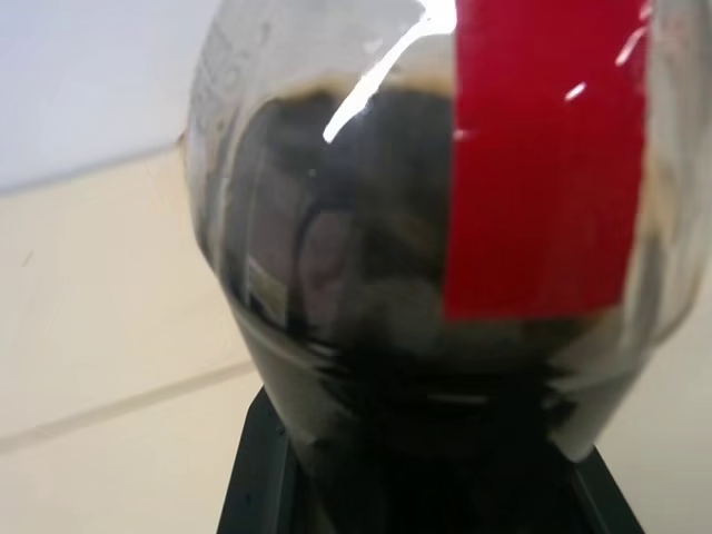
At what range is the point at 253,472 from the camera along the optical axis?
67 mm

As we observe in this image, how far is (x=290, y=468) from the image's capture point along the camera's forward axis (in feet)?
0.197
